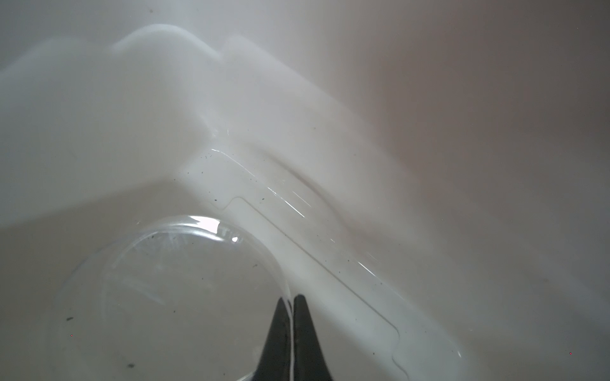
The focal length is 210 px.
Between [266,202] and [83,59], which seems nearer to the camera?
[83,59]

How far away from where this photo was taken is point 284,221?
0.182 meters

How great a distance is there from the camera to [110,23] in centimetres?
9.1

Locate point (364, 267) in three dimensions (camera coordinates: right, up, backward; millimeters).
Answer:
(61, -62, -174)

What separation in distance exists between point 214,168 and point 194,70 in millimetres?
85

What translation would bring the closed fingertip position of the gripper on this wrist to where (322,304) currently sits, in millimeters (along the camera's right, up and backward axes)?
(27, -37, -74)

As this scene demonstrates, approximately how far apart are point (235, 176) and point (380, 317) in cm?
16.1

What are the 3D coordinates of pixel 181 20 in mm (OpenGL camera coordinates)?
(-49, 71, -97)

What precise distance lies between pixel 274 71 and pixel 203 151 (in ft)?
0.409

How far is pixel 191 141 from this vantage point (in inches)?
6.74

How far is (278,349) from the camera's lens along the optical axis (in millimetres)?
65

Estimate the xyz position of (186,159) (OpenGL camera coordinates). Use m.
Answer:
(-0.088, 0.022, -0.181)

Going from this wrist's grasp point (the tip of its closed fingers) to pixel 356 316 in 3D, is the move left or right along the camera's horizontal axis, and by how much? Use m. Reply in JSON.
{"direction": "right", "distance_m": 0.054}

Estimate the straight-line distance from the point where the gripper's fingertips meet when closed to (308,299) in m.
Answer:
0.083

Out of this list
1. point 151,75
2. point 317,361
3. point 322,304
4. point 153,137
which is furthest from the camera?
point 322,304

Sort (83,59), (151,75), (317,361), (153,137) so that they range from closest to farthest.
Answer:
(317,361) → (83,59) → (151,75) → (153,137)

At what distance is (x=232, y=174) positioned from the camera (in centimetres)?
18.8

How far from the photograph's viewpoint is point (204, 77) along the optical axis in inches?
4.66

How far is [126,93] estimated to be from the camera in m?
0.112

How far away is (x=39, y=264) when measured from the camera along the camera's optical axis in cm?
12.7

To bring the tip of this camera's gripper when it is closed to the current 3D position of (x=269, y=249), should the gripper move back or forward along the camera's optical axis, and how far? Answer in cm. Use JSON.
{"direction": "forward", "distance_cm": 8.1}

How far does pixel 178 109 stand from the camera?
14.1cm

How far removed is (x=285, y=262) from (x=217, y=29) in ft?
0.490

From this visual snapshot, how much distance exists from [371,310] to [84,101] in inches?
8.63

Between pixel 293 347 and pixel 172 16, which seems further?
pixel 172 16

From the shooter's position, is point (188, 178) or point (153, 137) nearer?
point (153, 137)
